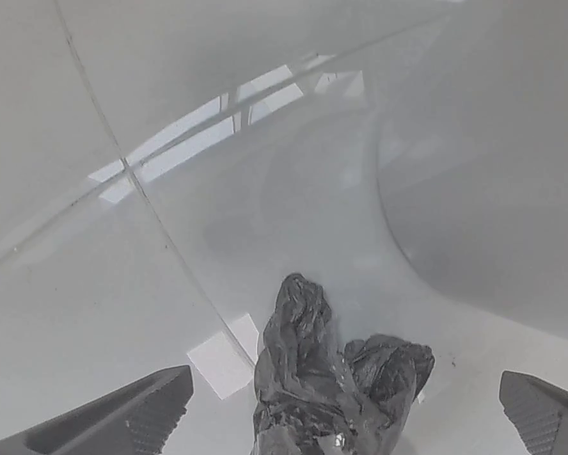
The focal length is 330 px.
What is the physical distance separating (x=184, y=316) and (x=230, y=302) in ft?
0.092

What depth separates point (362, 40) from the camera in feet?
0.676

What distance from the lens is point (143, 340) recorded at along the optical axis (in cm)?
18.6

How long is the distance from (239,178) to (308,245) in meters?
0.057

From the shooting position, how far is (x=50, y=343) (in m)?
0.181

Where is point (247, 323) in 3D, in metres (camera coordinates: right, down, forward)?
(-0.022, 0.056, 0.191)

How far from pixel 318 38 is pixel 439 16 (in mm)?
106

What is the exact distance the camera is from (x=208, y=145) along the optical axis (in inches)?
7.66

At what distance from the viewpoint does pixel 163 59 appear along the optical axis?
7.69 inches

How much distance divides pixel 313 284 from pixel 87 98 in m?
0.182

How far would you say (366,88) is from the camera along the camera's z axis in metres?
0.204

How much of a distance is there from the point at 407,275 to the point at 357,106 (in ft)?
0.375

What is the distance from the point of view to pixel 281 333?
159 mm

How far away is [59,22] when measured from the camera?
19.1 centimetres

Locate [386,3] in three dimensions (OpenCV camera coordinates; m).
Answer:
(0.072, -0.169, 0.210)

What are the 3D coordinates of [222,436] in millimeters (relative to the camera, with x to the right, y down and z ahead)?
(-41, 128, 185)

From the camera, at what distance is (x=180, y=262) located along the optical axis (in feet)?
0.624

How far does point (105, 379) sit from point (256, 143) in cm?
17.0
